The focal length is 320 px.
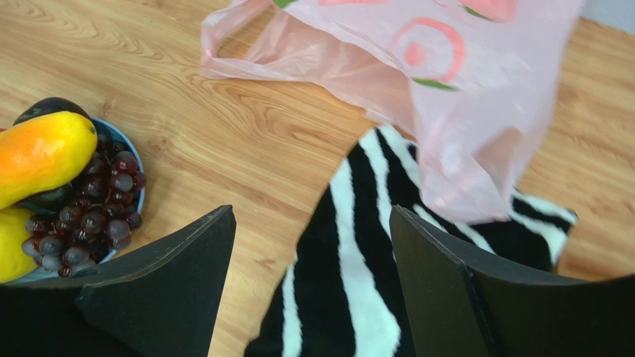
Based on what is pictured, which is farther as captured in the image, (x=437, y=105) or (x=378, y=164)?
(x=378, y=164)

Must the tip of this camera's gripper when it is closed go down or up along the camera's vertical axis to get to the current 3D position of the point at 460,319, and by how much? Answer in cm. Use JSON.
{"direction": "down", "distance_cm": 1.8}

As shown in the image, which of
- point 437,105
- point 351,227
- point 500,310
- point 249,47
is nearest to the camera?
point 500,310

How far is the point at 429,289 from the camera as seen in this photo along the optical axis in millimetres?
100

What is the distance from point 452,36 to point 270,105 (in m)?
0.221

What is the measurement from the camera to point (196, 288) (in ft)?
0.334

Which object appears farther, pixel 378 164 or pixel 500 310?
pixel 378 164

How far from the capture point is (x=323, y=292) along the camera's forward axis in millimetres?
308

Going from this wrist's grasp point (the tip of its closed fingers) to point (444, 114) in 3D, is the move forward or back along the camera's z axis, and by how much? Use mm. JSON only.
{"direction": "forward", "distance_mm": 130}

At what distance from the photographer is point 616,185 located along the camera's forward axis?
0.387 meters

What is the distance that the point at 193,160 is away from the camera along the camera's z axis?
0.387 m

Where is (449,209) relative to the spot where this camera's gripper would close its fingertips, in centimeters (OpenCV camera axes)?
(12.1, 1.1, 13.3)

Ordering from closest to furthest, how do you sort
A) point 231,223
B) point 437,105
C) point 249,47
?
point 231,223 < point 437,105 < point 249,47

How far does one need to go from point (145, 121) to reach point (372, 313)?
1.143 feet

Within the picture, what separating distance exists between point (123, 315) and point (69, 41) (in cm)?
52.0

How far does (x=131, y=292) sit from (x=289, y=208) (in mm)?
305

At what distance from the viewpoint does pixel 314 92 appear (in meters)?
0.417

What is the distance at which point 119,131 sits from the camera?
0.365 meters

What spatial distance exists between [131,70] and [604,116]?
2.062ft

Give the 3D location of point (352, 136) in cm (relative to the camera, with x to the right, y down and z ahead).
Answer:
(4.9, -5.1, 40.0)

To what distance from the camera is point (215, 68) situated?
1.288 feet

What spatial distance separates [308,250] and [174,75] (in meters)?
0.291

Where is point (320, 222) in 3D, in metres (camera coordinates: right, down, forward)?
(0.008, 0.050, 0.350)

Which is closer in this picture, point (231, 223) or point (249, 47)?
point (231, 223)

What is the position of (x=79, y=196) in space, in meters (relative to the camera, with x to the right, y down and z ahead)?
(-0.229, 0.018, 0.310)

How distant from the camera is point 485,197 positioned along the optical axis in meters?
0.272

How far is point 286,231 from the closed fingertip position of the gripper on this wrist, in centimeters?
22.0
